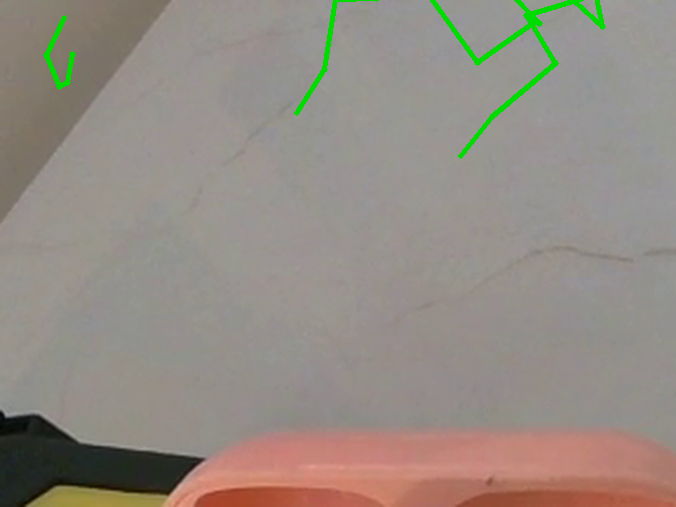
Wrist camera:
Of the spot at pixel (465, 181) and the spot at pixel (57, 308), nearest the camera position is the spot at pixel (465, 181).
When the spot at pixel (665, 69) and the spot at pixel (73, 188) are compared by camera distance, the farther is the spot at pixel (73, 188).
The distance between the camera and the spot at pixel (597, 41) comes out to 42 centimetres.
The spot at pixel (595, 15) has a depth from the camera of 44 centimetres.
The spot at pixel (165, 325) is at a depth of 46 centimetres.
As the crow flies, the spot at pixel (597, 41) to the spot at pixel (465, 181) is 9 centimetres.
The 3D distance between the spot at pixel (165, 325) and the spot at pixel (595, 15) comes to 25 centimetres.
